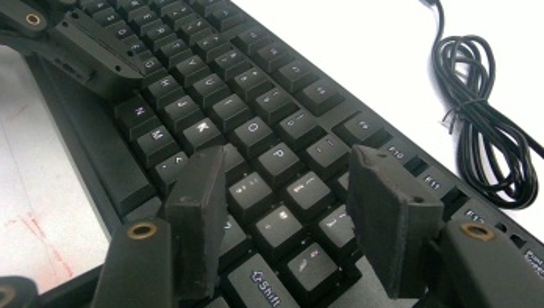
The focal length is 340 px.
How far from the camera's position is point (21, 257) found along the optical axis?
140 mm

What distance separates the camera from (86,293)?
64 millimetres

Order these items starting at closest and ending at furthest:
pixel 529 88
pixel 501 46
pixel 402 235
pixel 402 235 → pixel 529 88 → pixel 501 46

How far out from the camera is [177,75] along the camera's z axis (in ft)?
0.593

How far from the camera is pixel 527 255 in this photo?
12.3 centimetres

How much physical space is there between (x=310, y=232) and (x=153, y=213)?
0.061m

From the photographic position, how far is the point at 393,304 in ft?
0.371

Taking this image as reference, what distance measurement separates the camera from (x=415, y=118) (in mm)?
189

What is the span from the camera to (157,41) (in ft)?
0.637

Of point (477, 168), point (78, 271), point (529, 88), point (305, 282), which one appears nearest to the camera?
point (305, 282)

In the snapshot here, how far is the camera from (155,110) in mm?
169

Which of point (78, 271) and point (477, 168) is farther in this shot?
point (477, 168)

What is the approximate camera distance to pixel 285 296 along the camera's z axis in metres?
0.115

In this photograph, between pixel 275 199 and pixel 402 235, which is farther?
pixel 275 199

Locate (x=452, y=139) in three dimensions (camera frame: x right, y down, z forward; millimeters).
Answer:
(94, -7, 181)

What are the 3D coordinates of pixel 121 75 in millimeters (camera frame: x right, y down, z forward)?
(-70, -36, 154)

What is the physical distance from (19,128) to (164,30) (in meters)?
0.099

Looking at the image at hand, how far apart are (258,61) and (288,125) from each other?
5.1 centimetres

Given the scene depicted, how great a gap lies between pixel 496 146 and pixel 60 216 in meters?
0.205

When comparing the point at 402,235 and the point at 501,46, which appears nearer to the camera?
the point at 402,235

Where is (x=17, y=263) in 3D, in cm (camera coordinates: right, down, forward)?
(-10.8, 4.7, 13.9)

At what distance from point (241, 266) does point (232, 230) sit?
0.014 metres

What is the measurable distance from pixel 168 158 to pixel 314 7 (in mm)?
167
